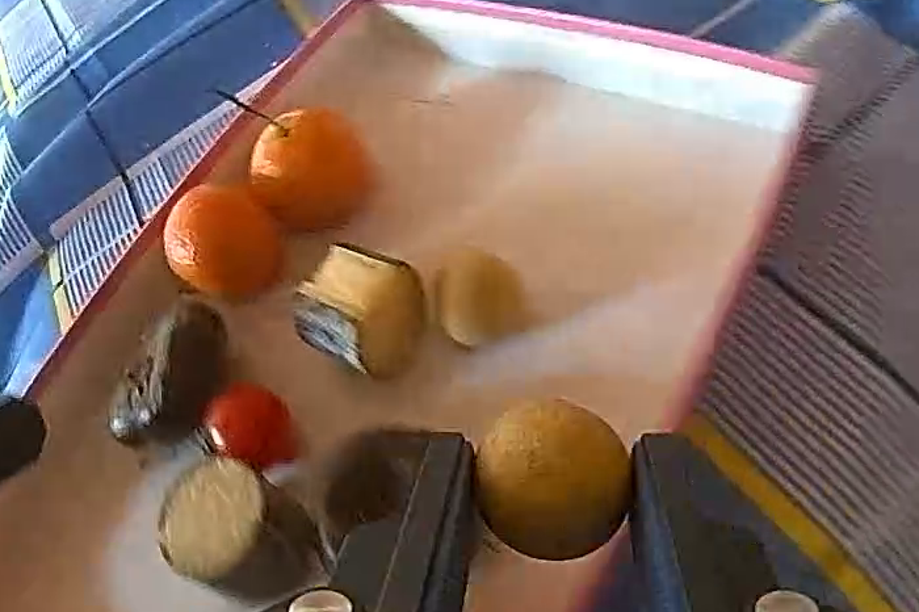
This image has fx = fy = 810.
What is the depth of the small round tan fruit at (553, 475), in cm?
11.7
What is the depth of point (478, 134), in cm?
28.3
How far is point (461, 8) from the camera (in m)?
0.288
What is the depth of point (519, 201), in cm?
26.1
